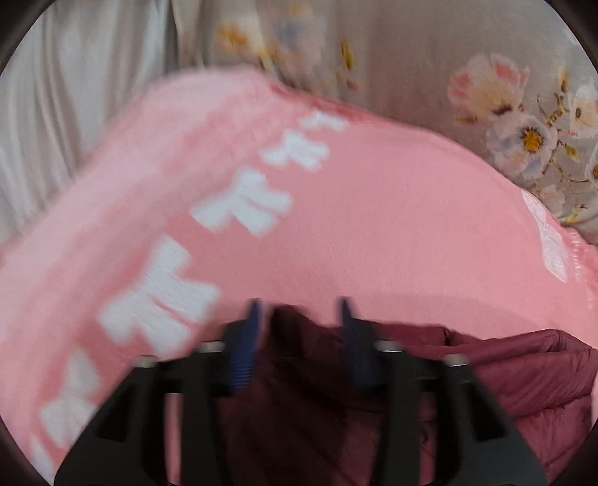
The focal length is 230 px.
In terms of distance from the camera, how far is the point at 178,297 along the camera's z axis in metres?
0.173

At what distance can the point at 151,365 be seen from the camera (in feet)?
0.210

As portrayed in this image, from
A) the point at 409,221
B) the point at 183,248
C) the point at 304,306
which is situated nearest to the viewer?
the point at 304,306

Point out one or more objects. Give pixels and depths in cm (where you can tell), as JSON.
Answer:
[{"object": "pink bow-patterned blanket", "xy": [373, 209], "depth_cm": 28.1}, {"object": "maroon quilted jacket", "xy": [523, 381]}]

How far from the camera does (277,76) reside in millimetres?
454

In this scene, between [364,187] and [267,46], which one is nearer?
[364,187]

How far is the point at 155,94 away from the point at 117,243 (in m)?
0.378

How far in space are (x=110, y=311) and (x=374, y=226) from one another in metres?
0.294

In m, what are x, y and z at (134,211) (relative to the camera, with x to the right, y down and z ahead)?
(-0.210, -0.039, 0.238)

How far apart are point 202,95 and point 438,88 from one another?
0.475 m

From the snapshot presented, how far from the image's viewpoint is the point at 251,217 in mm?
248

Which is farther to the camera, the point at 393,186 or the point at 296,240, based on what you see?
the point at 393,186

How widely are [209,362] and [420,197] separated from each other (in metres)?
0.334

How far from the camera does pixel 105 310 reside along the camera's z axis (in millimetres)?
148

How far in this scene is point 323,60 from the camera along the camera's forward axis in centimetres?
38.2

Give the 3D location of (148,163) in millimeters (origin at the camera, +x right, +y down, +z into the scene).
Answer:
(-244, -128, 300)

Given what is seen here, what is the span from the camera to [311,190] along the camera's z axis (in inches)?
11.54

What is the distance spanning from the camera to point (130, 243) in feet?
0.669
